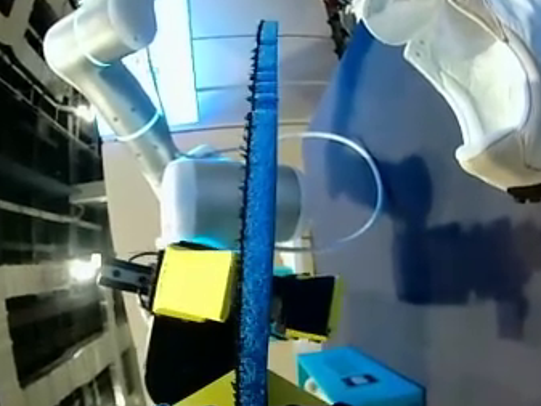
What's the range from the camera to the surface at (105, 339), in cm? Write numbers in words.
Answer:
six hundred eleven centimetres
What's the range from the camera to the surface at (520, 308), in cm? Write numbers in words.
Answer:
twenty-five centimetres
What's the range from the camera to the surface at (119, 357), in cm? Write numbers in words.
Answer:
six hundred thirty-four centimetres
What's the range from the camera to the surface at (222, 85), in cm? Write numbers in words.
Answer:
two hundred thirty-four centimetres
